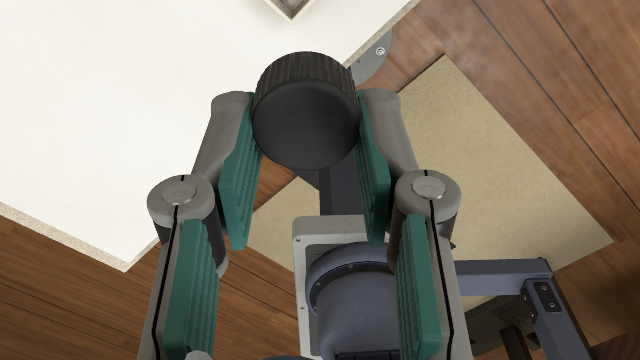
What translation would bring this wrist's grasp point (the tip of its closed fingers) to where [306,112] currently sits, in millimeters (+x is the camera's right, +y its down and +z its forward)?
(0, -10, -10)

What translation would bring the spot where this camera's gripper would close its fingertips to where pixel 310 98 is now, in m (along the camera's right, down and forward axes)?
(0.001, -0.013, -0.012)

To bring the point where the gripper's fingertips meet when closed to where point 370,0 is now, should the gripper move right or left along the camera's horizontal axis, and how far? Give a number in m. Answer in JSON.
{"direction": "right", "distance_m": 0.054}

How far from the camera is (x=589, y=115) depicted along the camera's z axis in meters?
1.562

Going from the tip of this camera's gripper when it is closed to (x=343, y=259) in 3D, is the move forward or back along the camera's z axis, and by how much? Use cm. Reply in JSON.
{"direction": "forward", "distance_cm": 33.2}

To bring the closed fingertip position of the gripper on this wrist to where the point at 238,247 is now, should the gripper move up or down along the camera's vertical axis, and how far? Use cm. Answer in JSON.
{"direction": "down", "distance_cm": 2.7}

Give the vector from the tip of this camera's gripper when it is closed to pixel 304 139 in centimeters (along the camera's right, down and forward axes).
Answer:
(-0.1, -0.3, -0.4)

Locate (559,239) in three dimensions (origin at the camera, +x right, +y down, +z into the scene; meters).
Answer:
(1.029, 0.256, 1.947)

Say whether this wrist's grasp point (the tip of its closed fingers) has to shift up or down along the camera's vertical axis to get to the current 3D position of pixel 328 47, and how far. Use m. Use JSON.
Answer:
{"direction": "up", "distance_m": 0.131}

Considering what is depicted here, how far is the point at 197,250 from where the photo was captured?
0.303 ft

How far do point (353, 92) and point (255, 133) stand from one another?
0.031 meters

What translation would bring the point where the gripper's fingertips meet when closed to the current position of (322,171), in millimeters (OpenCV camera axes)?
(9, -7, 692)

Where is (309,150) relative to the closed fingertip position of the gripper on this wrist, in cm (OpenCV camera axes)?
(0.1, 0.0, -0.1)

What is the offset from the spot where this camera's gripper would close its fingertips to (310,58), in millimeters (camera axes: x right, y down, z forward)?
(1, -26, -6)

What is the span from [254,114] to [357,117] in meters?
0.029

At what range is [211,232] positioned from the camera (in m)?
0.106

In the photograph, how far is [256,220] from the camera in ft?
6.010

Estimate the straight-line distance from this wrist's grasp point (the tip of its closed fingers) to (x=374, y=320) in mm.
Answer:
342

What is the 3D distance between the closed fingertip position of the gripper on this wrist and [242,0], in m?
0.360

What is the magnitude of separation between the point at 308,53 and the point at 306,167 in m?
0.034
